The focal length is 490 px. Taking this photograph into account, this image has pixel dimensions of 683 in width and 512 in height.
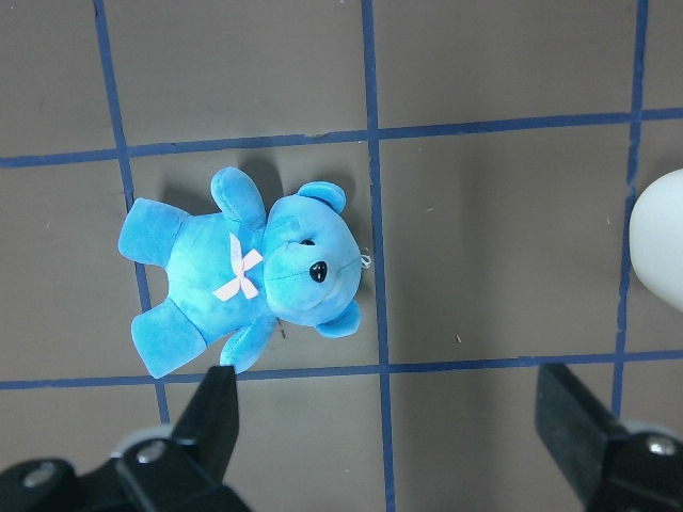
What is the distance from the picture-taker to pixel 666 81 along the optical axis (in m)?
0.444

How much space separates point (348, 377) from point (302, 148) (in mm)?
230

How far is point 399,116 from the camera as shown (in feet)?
1.495

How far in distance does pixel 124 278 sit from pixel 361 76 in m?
0.302

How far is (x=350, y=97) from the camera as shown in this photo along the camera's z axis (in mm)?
454

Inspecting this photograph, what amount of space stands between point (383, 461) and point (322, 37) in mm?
420

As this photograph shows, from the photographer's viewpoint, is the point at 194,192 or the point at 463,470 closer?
the point at 194,192

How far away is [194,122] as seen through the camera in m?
0.462

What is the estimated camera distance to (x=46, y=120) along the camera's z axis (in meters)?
0.467

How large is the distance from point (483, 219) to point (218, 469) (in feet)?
1.293

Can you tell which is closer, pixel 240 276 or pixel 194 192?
pixel 240 276

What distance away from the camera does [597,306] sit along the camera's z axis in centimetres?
47.8

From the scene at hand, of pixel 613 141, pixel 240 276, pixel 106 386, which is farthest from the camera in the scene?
pixel 106 386

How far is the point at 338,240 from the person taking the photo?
1.386ft

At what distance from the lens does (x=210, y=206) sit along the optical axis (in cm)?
47.4

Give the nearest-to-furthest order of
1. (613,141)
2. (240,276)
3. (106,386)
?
(240,276)
(613,141)
(106,386)

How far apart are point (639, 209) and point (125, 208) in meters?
0.481

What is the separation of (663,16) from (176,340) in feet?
1.689

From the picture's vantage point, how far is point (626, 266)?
471 mm

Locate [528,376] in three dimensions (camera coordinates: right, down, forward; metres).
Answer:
(0.181, 0.120, 0.490)

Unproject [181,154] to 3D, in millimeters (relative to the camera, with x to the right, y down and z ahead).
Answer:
(-156, -96, 467)

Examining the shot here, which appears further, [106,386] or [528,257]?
[106,386]

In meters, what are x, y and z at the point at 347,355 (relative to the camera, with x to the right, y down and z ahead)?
(0.001, 0.101, 0.495)
